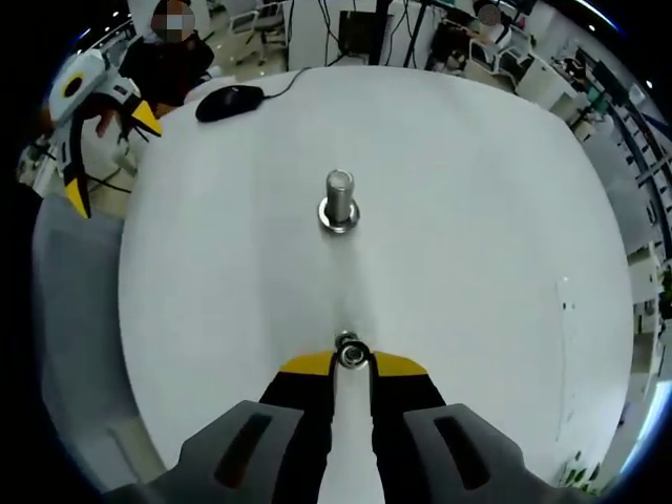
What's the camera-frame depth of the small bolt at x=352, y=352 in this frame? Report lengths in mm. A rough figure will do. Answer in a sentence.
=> The z-distance from the camera to the small bolt at x=352, y=352 is 120 mm.
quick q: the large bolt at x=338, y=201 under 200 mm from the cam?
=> yes
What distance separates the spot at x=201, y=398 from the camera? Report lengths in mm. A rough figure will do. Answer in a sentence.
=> The estimated depth of the spot at x=201, y=398 from the camera is 150 mm.
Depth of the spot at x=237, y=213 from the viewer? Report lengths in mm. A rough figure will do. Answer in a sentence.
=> The camera sees the spot at x=237, y=213 at a depth of 202 mm.
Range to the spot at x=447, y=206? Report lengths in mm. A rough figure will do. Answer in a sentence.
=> The spot at x=447, y=206 has a depth from the camera of 218 mm.
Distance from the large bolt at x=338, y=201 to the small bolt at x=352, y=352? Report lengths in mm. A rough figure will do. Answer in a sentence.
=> The 3D distance between the small bolt at x=352, y=352 and the large bolt at x=338, y=201 comes to 100 mm.
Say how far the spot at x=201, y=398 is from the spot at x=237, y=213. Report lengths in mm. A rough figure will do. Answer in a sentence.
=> In the real scene, the spot at x=201, y=398 and the spot at x=237, y=213 are separated by 191 mm, point to point.
